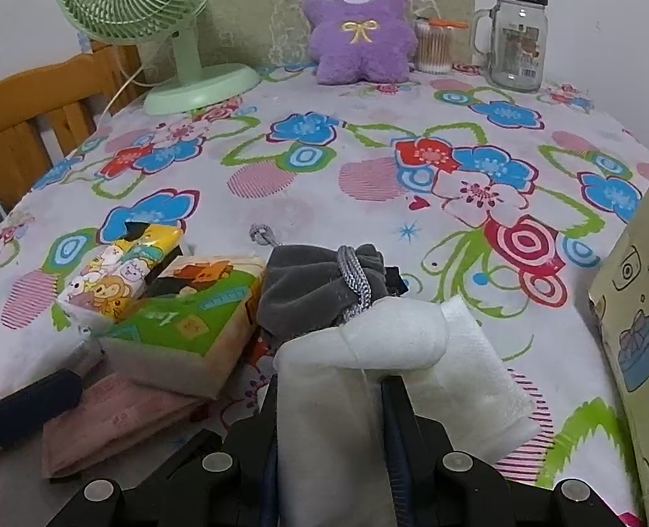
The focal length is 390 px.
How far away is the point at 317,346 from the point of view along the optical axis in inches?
4.06

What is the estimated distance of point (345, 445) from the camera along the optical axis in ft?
0.295

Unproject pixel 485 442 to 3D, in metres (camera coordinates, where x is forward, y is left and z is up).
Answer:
(0.111, -0.053, -0.058)

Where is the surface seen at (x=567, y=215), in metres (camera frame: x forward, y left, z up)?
(0.235, -0.169, 0.036)

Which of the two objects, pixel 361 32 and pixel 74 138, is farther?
pixel 74 138

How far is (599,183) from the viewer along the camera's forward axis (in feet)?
0.876

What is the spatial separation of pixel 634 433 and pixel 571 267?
0.111m

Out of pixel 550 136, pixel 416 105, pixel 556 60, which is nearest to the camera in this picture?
pixel 550 136

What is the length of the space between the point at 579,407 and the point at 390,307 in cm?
10.6

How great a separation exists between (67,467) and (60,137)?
76.6 centimetres

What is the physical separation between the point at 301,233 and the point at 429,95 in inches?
11.60

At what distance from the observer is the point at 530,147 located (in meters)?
0.314

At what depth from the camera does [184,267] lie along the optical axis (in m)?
0.188

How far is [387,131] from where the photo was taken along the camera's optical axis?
34.4 cm

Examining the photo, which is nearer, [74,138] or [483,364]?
[483,364]

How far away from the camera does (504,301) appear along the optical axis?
18.5cm

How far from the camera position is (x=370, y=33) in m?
0.430

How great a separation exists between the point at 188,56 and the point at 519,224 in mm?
477

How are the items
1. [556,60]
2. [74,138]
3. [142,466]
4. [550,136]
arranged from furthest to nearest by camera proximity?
[74,138] > [556,60] > [550,136] > [142,466]

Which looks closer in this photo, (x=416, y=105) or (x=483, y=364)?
(x=483, y=364)

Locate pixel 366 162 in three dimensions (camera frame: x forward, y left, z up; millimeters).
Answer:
(301, -32, 80)

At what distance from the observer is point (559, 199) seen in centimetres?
25.0

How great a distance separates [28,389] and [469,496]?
170mm
